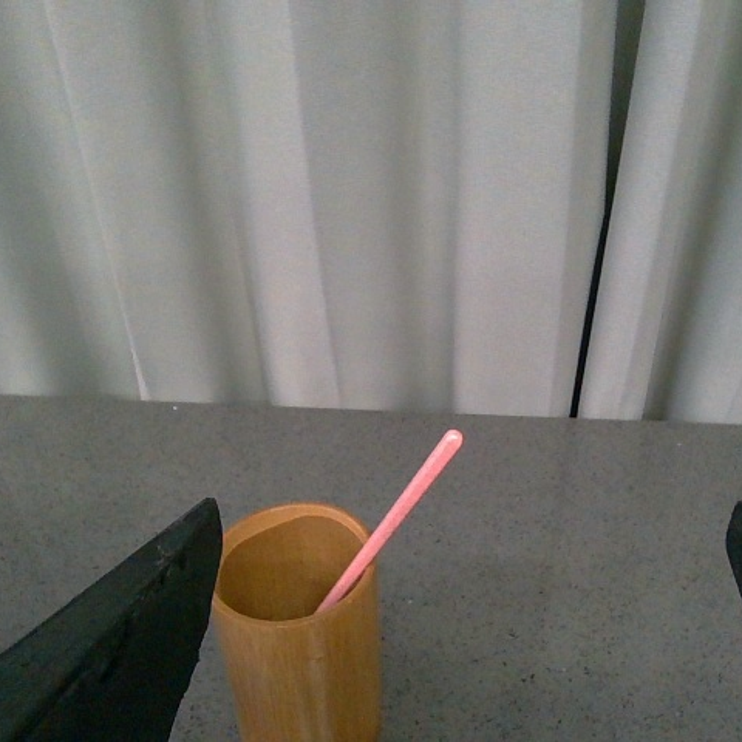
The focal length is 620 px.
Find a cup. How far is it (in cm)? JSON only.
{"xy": [303, 668], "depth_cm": 27.2}
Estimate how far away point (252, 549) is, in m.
0.316
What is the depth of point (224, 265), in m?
0.616
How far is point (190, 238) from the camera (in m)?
0.579
